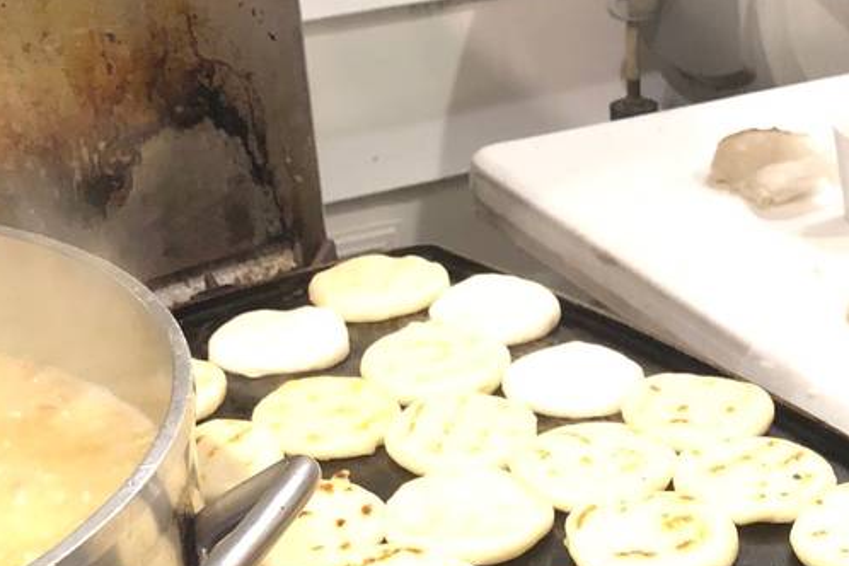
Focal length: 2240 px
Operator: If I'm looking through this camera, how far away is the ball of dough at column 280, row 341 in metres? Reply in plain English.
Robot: Looks like 1.46 metres.
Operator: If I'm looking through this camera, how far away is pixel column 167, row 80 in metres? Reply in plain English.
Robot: Looks like 1.43 metres.
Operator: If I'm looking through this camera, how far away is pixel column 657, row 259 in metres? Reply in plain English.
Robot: Looks like 1.61 metres.
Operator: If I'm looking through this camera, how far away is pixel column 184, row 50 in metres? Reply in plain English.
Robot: Looks like 1.43 metres.
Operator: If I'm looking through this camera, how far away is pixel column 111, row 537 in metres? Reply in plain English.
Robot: Looks like 0.98 metres.
